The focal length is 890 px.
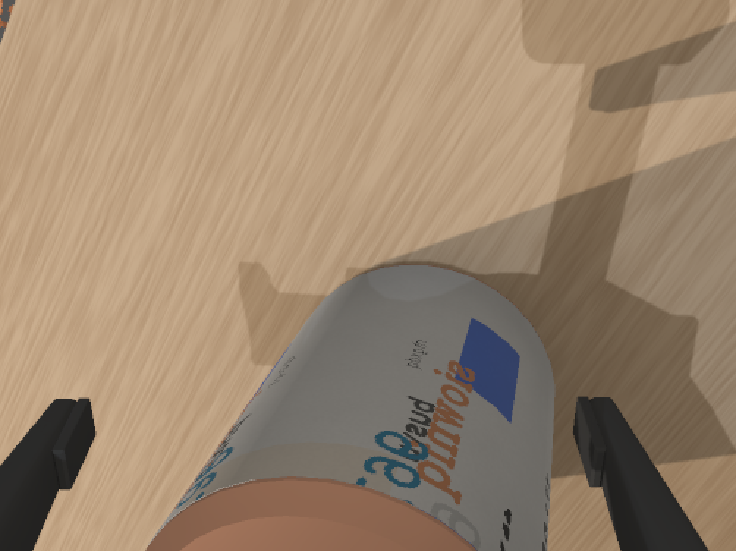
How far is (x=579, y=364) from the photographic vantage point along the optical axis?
0.791 ft

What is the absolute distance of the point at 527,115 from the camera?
220 millimetres

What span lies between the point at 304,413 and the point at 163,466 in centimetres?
13.4

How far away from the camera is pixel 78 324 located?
0.27 meters

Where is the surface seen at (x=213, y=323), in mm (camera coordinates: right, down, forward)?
(-45, 14, 262)

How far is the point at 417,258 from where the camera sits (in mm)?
241

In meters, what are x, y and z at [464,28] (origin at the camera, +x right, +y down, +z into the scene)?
(0.024, -0.061, 0.216)

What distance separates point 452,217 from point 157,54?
90mm

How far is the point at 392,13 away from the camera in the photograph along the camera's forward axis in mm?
219

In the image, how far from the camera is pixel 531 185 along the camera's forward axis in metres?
0.23

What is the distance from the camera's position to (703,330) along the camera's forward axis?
0.23 metres

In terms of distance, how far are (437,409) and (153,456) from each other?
14.3 centimetres

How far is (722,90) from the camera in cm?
20.8

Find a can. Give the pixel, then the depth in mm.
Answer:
(378, 456), 151 mm
